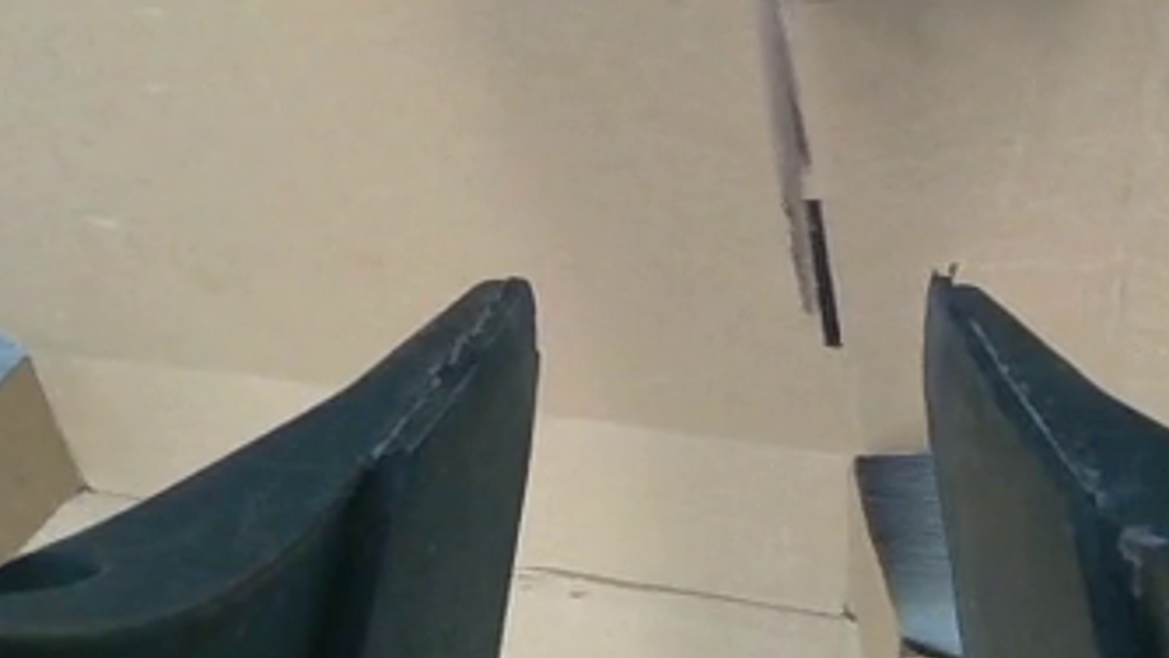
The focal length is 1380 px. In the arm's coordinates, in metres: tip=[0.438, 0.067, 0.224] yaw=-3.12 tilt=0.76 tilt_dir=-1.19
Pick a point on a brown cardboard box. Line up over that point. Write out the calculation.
Brown cardboard box: pixel (222, 50)
Where the gripper would land: (913, 138)
Offset right in the image ≈ -0.126 m
Offset up in the image ≈ 0.016 m
Image right, in the arm's axes = (cos(yaw), sin(yaw)) = (cos(-3.12), sin(-3.12)) = (-1.000, -0.022)
Image up, in the arm's axes = (-sin(yaw), cos(yaw)) = (0.022, -1.000)
Move = offset right × image right + offset up × image up = -0.126 × (-1.000, -0.022) + 0.016 × (0.022, -1.000) = (0.126, -0.013) m
Goal = tip + move = (0.438, 0.067) + (0.126, -0.013) = (0.564, 0.054) m
Length of the move = √(0.126² + (-0.013)²) = 0.127 m
Lined up already (within 0.02 m)? 0.127 ≥ 0.02, so no
